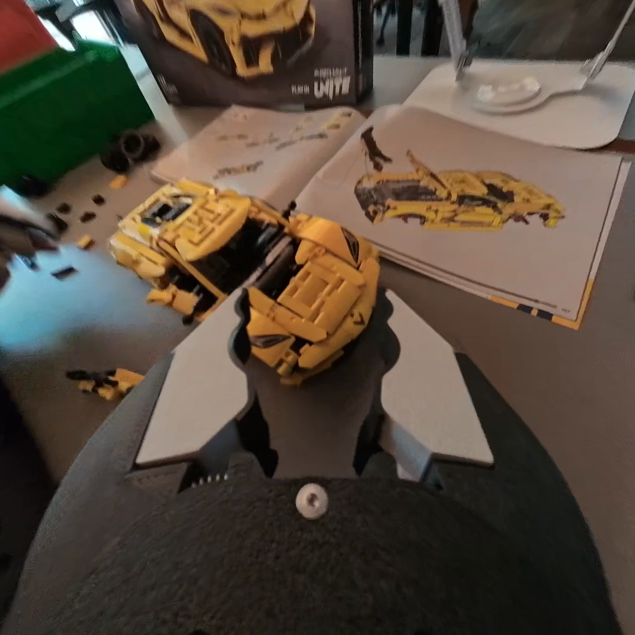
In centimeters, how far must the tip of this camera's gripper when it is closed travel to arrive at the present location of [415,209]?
16.6

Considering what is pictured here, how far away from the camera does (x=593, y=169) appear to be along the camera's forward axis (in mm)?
243

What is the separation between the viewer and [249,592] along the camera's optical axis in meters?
0.040

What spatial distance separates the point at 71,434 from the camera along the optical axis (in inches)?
8.43

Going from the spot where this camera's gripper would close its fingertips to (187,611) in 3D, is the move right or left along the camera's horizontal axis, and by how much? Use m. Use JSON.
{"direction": "left", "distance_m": 0.018}

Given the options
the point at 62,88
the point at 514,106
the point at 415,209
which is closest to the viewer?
the point at 415,209

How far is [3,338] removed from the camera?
28.5cm

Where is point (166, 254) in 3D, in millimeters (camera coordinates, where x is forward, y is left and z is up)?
(216, 122, 51)

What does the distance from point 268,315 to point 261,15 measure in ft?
1.364

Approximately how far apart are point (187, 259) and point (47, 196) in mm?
445

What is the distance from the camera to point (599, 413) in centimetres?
15.6

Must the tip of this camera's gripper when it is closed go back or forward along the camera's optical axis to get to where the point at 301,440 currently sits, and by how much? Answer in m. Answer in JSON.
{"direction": "forward", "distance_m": 0.028}

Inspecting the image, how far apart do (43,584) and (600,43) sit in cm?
278.9

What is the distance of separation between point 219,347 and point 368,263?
0.455ft

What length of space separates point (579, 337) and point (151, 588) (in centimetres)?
24.5

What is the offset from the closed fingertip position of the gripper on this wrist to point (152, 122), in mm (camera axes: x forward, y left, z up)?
(343, 306, 347)

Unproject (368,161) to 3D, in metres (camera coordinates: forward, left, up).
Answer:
(0.288, -0.055, 0.169)

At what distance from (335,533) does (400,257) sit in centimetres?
21.9

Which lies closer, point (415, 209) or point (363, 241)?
point (363, 241)

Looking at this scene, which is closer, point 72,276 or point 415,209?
point 415,209

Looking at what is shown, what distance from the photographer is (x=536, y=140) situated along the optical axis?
27.2 centimetres

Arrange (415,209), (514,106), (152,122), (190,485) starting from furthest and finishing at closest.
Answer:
(152,122)
(514,106)
(415,209)
(190,485)

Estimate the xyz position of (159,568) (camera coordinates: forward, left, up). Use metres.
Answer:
(0.042, 0.025, -0.039)

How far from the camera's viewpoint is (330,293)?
7.38 inches

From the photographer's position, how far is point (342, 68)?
1.143 ft

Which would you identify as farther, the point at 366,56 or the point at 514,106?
the point at 366,56

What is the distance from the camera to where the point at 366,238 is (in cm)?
24.4
